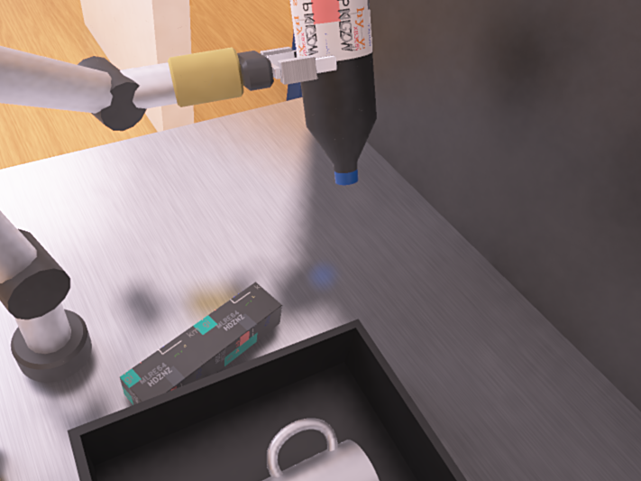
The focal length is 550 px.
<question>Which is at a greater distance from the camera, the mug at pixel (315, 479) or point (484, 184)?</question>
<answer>point (484, 184)</answer>
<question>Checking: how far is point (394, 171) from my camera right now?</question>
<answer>35.2 inches</answer>
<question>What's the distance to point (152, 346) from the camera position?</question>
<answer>24.3 inches</answer>
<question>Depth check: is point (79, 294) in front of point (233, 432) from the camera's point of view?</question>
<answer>no</answer>
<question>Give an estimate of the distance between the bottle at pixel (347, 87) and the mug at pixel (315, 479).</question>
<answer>16.1 inches</answer>
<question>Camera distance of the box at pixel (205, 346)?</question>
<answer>22.9 inches</answer>
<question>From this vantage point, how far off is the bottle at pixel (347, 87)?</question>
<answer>24.4 inches</answer>
